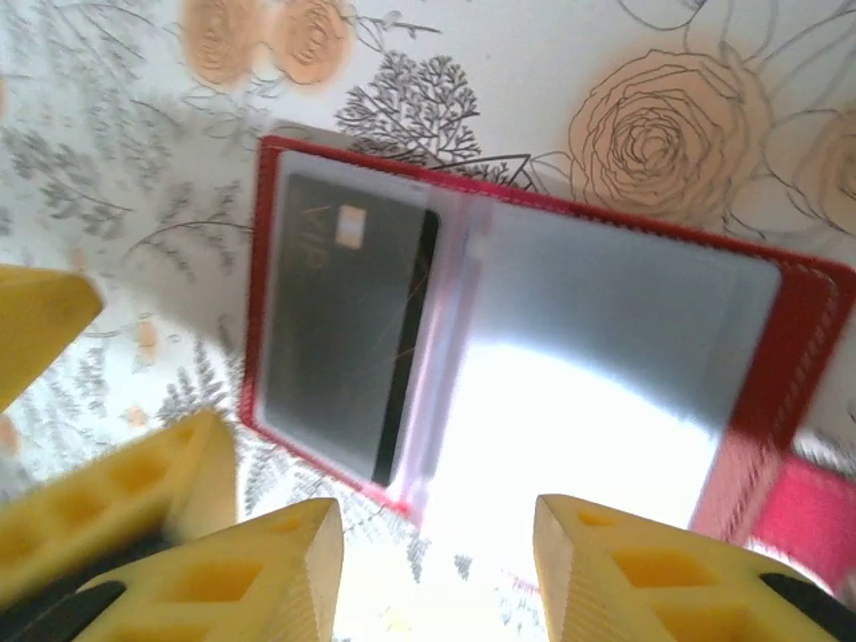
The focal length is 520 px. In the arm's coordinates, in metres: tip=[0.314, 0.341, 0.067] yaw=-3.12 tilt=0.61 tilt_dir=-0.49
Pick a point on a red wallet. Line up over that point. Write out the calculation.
Red wallet: at (468, 344)
Spot straight below the gripper: (535, 432)
Offset right in the image ≈ -0.018 m
Offset up in the image ≈ 0.022 m
Image right, in the arm's axes = (cos(yaw), sin(yaw)) = (cos(-3.12), sin(-3.12)) = (-1.000, -0.022)
Image up, in the arm's axes = (-sin(yaw), cos(yaw)) = (0.022, -1.000)
Move = offset right * image right + offset up * image up = -0.018 * (-1.000, -0.022) + 0.022 * (0.022, -1.000) = (0.018, -0.022) m
New position = tip + move = (0.314, 0.341) + (0.018, -0.022) = (0.332, 0.319) m
Distance to move = sqrt(0.018^2 + (-0.022)^2) = 0.028 m
Lined up to begin with (within 0.02 m)? 0.028 >= 0.02, so no
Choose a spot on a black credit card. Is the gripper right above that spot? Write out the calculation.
Black credit card: at (349, 274)
Spot straight below the gripper: (535, 432)
Offset right in the image ≈ -0.053 m
Offset up in the image ≈ 0.040 m
Image right, in the arm's axes = (cos(yaw), sin(yaw)) = (cos(-3.12), sin(-3.12)) = (-1.000, -0.022)
Image up, in the arm's axes = (-sin(yaw), cos(yaw)) = (0.022, -1.000)
Move = offset right * image right + offset up * image up = -0.053 * (-1.000, -0.022) + 0.040 * (0.022, -1.000) = (0.054, -0.039) m
New position = tip + move = (0.314, 0.341) + (0.054, -0.039) = (0.368, 0.302) m
Distance to move = sqrt(0.054^2 + (-0.039)^2) = 0.067 m
Lined up (within 0.02 m)? 0.067 >= 0.02, so no
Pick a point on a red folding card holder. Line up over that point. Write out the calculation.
Red folding card holder: at (812, 294)
Spot straight below the gripper: (535, 432)
Offset right in the image ≈ 0.056 m
Offset up in the image ≈ 0.038 m
Image right, in the arm's axes = (cos(yaw), sin(yaw)) = (cos(-3.12), sin(-3.12)) = (-1.000, -0.022)
Image up, in the arm's axes = (-sin(yaw), cos(yaw)) = (0.022, -1.000)
Move = offset right * image right + offset up * image up = 0.056 * (-1.000, -0.022) + 0.038 * (0.022, -1.000) = (-0.055, -0.039) m
New position = tip + move = (0.314, 0.341) + (-0.055, -0.039) = (0.259, 0.302) m
Distance to move = sqrt((-0.055)^2 + (-0.039)^2) = 0.067 m
Lined up to begin with (within 0.02 m)? 0.067 >= 0.02, so no
